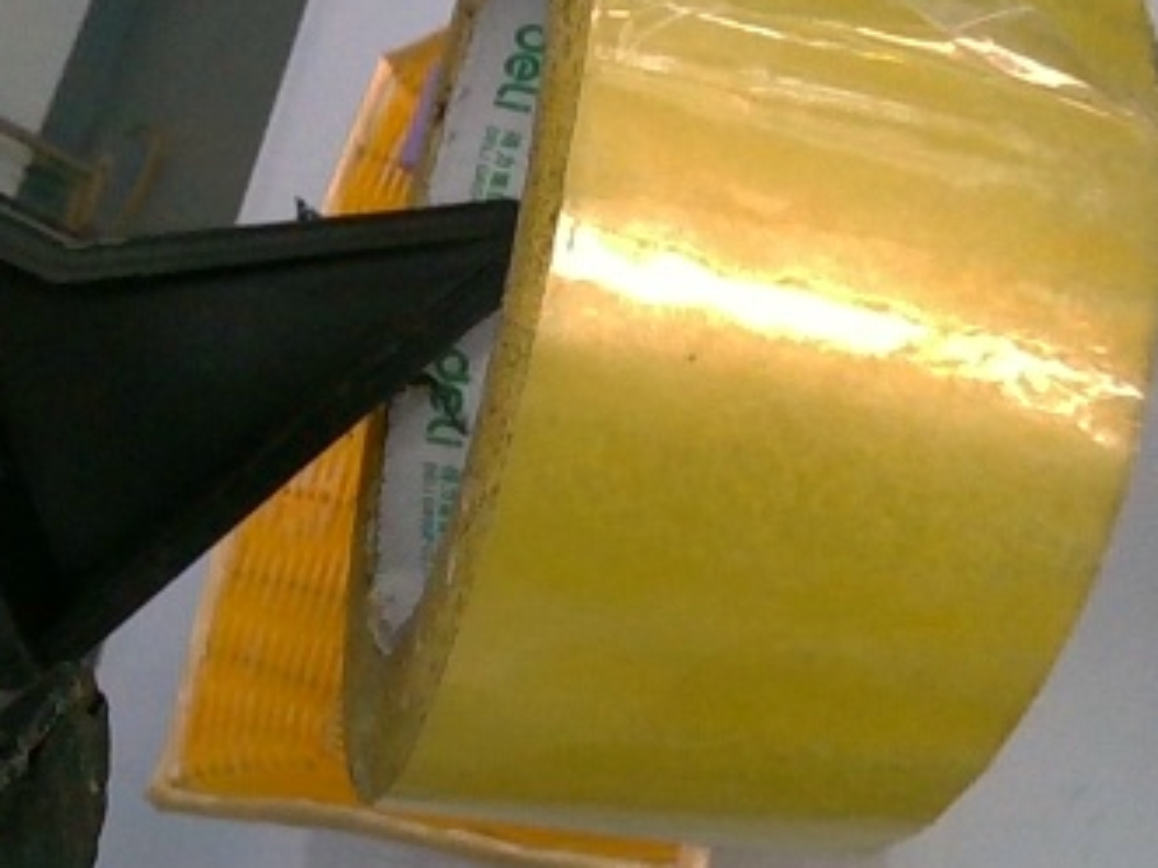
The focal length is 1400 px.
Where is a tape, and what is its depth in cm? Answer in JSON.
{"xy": [729, 540], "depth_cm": 9.4}
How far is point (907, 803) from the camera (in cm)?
10.6
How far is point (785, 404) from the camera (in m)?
0.09
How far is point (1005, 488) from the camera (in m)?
0.09
